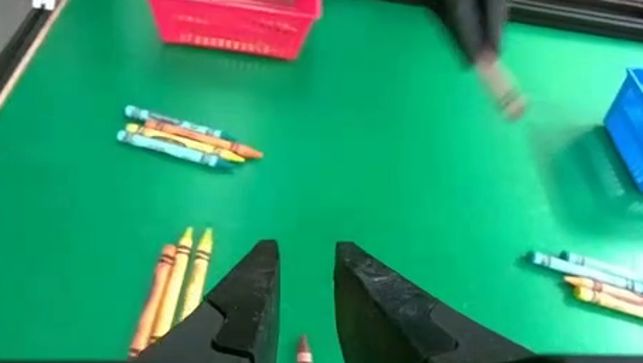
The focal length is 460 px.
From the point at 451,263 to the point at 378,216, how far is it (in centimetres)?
5.9

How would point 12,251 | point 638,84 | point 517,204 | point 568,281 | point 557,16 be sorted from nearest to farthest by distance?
1. point 12,251
2. point 568,281
3. point 517,204
4. point 638,84
5. point 557,16

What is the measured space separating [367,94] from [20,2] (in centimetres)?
36.4

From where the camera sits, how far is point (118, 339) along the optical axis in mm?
249

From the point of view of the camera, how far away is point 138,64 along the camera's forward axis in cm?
39.3

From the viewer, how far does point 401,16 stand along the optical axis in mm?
530

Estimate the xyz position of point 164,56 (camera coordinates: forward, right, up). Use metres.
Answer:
(0.408, -0.143, 0.115)

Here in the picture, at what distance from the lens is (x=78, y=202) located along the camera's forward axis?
29.7cm

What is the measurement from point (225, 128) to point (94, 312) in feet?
0.569

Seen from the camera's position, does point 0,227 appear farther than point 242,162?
No

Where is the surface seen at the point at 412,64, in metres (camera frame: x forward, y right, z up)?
(0.474, 0.090, 0.117)

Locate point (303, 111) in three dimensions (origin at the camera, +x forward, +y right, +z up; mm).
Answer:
(400, -16, 61)

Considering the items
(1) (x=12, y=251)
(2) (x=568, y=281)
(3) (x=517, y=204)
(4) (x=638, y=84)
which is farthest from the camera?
(4) (x=638, y=84)

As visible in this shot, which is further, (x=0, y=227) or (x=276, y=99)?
(x=276, y=99)

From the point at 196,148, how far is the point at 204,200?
0.147ft

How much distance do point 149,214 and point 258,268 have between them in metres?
0.241

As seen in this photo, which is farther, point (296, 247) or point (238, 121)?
point (238, 121)

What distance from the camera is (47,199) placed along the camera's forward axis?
0.960ft

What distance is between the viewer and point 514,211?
1.238 ft

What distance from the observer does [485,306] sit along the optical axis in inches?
12.51

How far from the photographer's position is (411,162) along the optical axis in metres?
0.388

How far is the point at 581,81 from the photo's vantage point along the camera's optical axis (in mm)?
515

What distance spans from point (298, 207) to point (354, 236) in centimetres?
4.5
